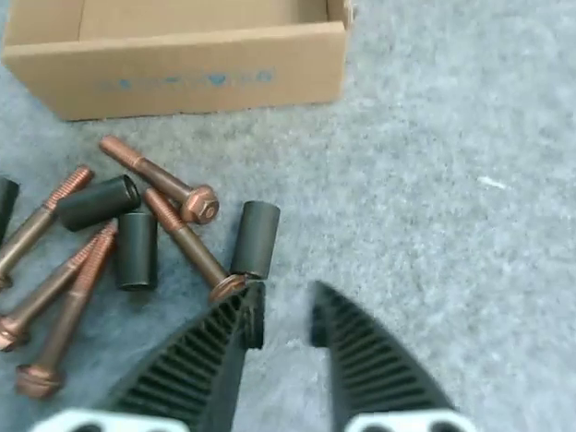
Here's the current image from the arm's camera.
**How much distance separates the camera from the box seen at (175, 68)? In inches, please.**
7.5 in.

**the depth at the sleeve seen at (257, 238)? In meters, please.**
0.187 m.

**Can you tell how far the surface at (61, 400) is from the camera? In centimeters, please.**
18.5 cm.

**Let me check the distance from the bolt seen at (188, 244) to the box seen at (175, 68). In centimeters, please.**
8.0 cm.

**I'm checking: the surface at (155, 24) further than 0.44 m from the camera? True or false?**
False.

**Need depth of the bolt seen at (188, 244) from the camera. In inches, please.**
7.7 in.

